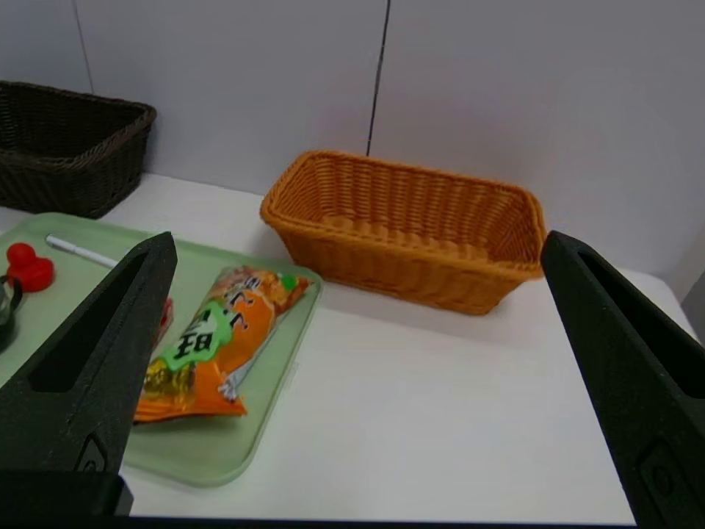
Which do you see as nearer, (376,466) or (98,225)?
(376,466)

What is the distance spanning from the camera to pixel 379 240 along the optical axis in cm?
45.9

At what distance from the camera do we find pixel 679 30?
48.7cm

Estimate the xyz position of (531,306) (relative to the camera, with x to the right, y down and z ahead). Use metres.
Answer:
(0.198, 0.047, 0.547)

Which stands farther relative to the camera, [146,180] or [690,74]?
[146,180]

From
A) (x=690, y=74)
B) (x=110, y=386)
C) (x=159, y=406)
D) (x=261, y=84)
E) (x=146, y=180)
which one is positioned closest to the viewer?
(x=110, y=386)

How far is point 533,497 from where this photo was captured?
364 mm

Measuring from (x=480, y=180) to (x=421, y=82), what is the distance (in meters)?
0.135

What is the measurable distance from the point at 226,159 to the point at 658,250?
57.4 cm

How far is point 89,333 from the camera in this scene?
8.1cm

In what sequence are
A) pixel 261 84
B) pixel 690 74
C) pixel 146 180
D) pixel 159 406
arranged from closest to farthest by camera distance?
pixel 159 406
pixel 690 74
pixel 261 84
pixel 146 180

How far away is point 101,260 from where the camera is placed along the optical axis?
51.1cm

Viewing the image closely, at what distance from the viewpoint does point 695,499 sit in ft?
0.228

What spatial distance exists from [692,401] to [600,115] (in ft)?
1.803

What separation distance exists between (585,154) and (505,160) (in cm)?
8.7

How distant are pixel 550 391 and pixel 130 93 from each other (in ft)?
2.073

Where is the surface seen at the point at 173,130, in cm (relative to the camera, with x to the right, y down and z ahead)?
(-25.4, -19.0, 65.9)

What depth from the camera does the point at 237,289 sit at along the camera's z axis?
1.349ft

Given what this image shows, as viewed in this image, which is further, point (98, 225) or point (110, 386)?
point (98, 225)

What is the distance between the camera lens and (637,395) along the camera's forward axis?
83 millimetres

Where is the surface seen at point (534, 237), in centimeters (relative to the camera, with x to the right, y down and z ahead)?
(18.8, -2.8, 51.1)

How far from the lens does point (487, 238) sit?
60.9 cm

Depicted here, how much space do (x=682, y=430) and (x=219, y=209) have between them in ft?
2.025
